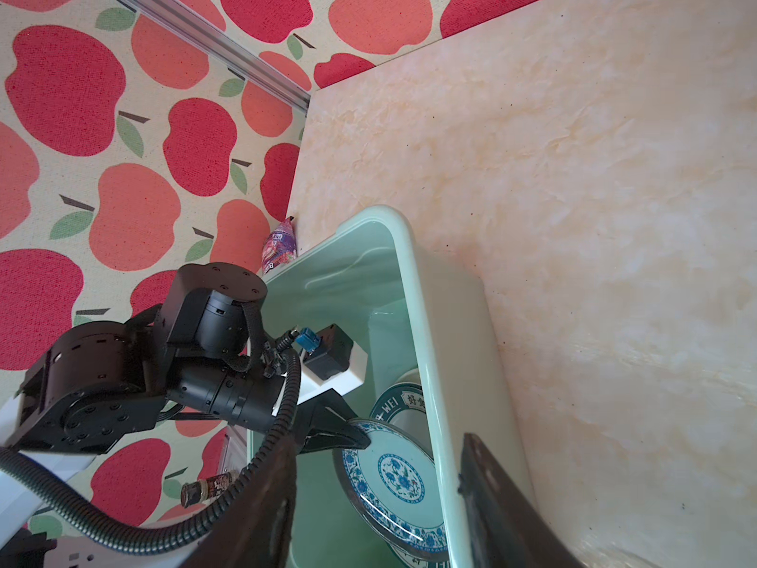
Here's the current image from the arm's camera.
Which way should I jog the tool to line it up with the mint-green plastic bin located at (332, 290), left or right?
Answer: left
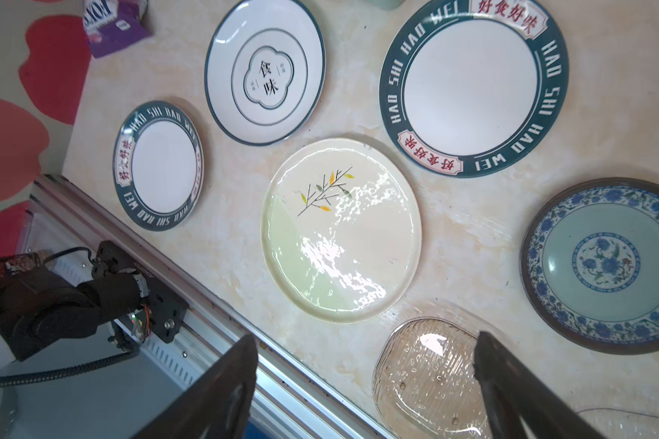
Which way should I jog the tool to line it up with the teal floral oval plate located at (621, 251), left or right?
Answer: right
